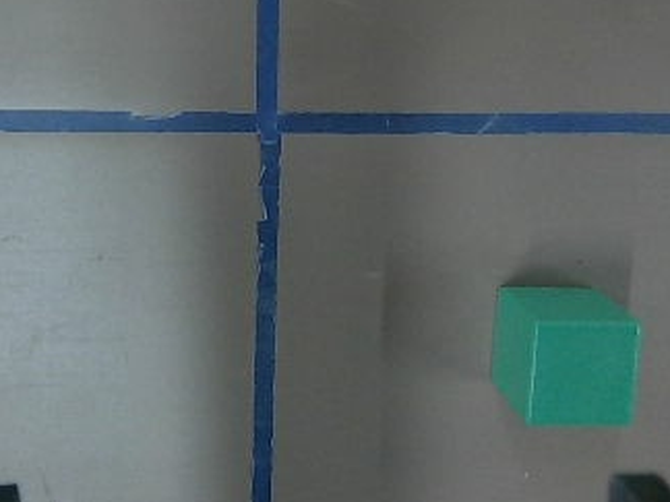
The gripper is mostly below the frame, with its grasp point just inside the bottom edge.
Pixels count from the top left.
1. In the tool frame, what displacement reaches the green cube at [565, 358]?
right: 13.4 cm / down: 5.9 cm / forward: 25.5 cm
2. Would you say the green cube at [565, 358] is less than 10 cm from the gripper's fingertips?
nope
